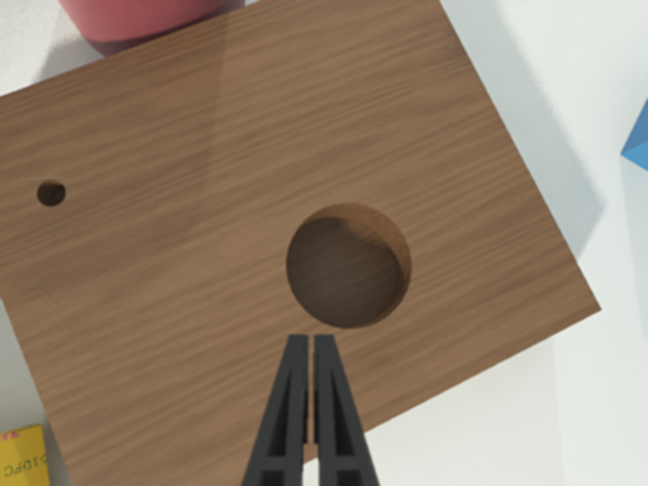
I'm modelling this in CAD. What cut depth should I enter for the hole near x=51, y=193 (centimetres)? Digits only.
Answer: 1.2
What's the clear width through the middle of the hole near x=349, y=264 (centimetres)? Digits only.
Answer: 4.5
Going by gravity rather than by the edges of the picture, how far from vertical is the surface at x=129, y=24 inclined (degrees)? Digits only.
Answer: 0
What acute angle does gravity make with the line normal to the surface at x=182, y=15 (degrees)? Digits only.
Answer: 90
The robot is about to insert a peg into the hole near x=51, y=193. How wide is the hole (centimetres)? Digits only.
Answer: 1.0
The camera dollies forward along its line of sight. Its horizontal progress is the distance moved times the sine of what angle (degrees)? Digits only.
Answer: 10
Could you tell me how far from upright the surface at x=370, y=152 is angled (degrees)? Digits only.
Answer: 90
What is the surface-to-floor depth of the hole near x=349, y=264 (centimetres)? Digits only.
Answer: 2.6
